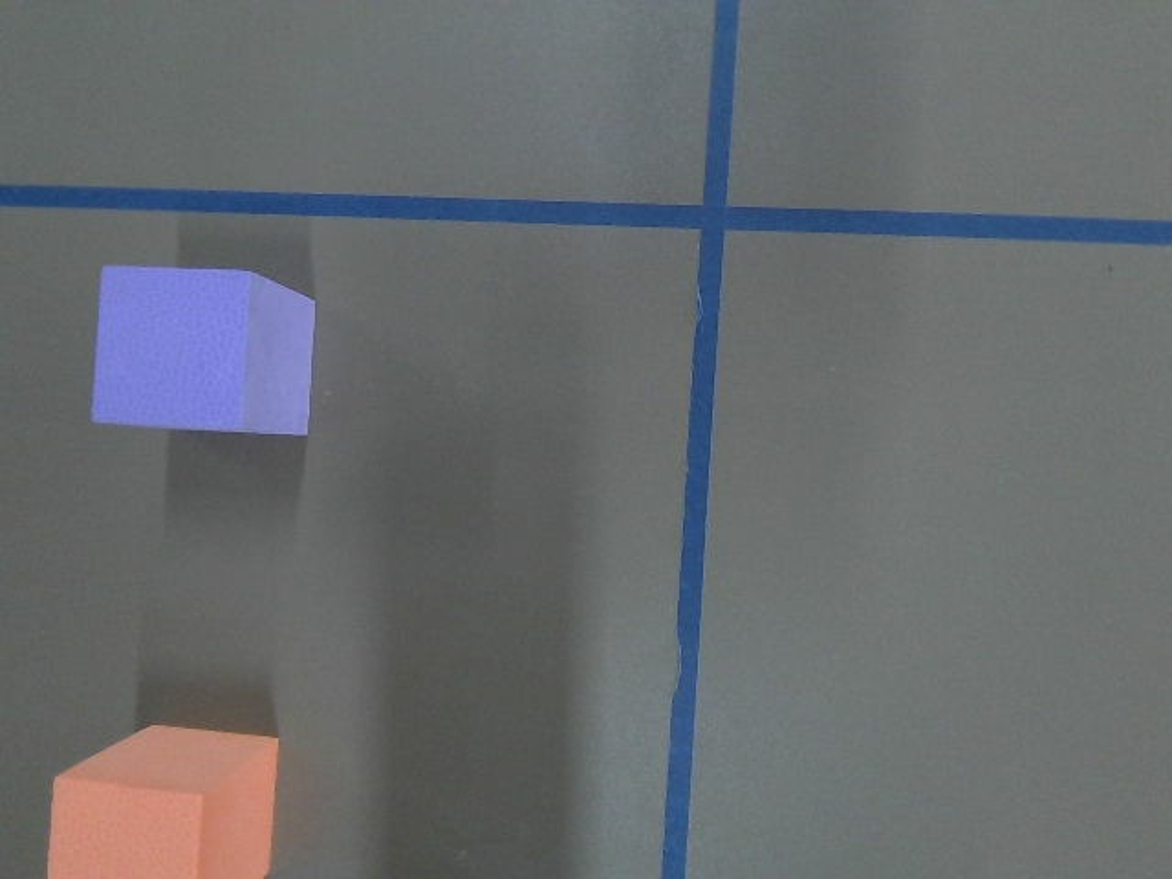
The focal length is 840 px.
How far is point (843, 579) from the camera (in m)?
0.358
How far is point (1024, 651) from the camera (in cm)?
35.1
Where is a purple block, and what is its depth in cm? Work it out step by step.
Position in the image: (206, 348)
Edge pixels: (199, 430), (209, 269)
Span in pixels = √((209 − 199)² + (430 − 269)²) = 161 px
Actual span ≈ 6.1 cm
Depth = focal length × actual span / span in pixels = 840 × 6.1 / 161 = 31.8 cm
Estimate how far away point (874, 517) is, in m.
0.357
